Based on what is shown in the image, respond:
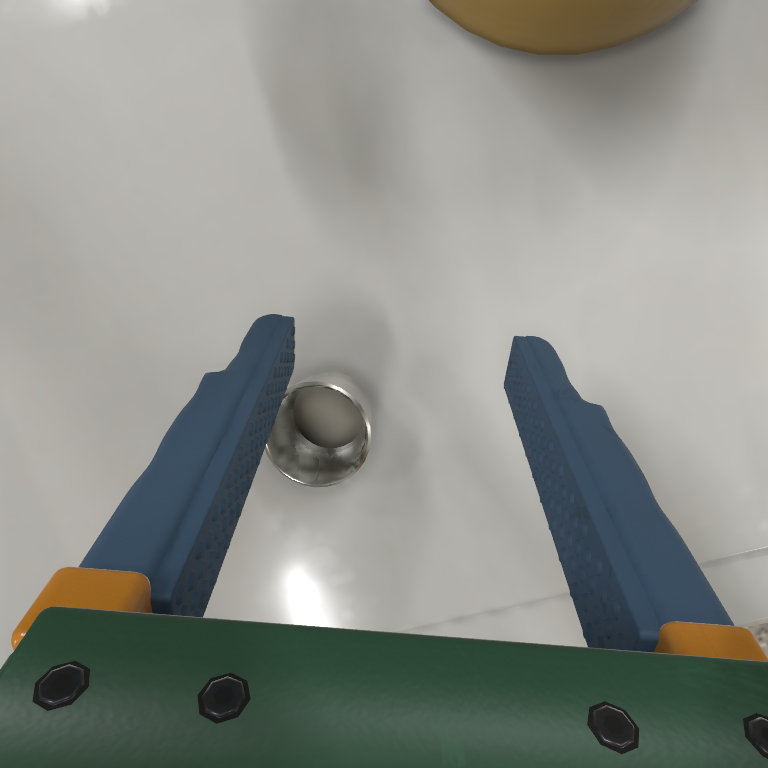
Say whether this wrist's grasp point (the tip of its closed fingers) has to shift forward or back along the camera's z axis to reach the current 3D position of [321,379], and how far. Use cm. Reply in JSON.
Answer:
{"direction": "forward", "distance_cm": 5.1}

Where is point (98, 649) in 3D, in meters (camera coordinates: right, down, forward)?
(-0.028, 0.026, 0.057)

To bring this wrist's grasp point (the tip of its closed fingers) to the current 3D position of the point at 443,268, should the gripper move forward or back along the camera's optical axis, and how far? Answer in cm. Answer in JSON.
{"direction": "forward", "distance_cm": 6.8}

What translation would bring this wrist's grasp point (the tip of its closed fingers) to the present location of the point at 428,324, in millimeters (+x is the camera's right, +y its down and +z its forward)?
(14, -16, 74)

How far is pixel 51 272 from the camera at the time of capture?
9.72 inches

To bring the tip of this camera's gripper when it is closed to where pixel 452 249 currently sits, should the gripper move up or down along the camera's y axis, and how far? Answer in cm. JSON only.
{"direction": "up", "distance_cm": 4.6}

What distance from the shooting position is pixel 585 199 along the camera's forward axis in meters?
0.227

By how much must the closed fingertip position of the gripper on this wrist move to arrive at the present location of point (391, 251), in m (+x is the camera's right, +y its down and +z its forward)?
(-0.002, -0.045, 0.068)

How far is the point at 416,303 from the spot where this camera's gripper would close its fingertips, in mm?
77

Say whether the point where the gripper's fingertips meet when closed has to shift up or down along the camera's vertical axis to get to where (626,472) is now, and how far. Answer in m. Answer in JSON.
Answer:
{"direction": "down", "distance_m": 0.026}

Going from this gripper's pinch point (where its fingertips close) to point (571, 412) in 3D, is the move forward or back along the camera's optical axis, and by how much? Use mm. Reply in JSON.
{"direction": "back", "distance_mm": 42}

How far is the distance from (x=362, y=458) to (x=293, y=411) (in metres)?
0.048

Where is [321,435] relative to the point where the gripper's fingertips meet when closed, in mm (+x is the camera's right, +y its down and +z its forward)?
(-33, 32, 83)

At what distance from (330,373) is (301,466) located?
0.041 metres

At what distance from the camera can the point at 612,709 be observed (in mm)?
55

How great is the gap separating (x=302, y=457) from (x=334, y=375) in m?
0.037

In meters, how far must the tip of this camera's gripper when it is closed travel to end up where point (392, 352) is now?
0.077

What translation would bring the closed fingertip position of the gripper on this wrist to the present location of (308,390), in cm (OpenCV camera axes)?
(-3.8, 1.2, 8.0)

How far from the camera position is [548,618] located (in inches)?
10.47

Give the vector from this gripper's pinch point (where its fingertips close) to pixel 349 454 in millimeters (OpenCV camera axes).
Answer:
(-20, 39, 70)
